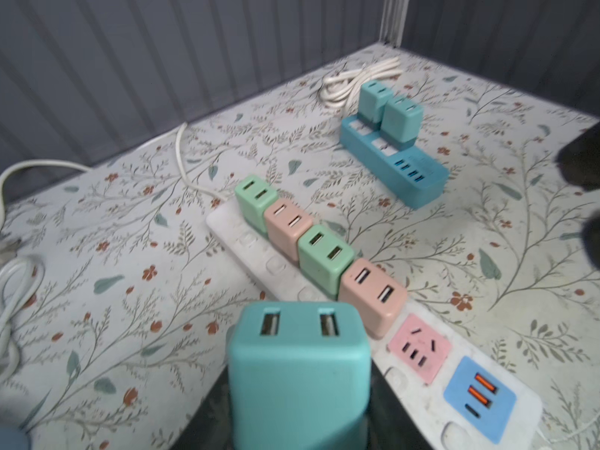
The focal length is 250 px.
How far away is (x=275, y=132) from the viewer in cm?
41.1

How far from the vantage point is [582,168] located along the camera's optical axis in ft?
0.325

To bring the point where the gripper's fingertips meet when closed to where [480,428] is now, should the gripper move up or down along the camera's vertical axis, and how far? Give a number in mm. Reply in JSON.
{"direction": "down", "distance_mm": 67}

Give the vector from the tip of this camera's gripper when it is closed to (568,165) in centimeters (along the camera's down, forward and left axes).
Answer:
(-7.3, 0.7, -10.8)

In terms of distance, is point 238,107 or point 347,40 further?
point 347,40

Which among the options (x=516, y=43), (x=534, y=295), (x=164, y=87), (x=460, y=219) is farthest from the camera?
(x=516, y=43)

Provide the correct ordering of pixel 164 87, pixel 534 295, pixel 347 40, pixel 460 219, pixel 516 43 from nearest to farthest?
pixel 534 295 < pixel 460 219 < pixel 164 87 < pixel 516 43 < pixel 347 40

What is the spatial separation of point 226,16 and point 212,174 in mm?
264

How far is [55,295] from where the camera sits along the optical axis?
0.269 m

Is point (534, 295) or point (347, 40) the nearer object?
point (534, 295)

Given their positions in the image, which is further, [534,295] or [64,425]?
[534,295]

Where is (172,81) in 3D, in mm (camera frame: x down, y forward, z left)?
(-230, 431, 218)

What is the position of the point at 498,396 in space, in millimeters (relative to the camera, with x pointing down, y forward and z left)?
(105, 164, -129)

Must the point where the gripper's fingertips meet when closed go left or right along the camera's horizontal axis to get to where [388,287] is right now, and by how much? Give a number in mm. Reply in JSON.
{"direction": "right", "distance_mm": 60}

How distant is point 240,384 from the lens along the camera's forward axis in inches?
2.77

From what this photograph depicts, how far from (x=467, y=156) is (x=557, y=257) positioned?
0.500 feet

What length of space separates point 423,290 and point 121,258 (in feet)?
1.072

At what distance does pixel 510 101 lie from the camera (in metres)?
0.406

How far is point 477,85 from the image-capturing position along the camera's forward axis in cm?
44.4

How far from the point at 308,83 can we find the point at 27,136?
1.493ft

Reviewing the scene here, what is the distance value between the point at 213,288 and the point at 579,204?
0.407 m

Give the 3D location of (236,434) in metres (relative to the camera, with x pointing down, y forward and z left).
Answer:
(0.058, 0.074, 0.019)

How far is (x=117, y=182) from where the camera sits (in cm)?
37.0

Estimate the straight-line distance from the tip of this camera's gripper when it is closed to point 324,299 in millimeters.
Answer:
123

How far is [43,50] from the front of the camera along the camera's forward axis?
0.328 meters

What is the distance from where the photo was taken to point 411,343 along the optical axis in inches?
7.35

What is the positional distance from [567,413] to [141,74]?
0.606 m
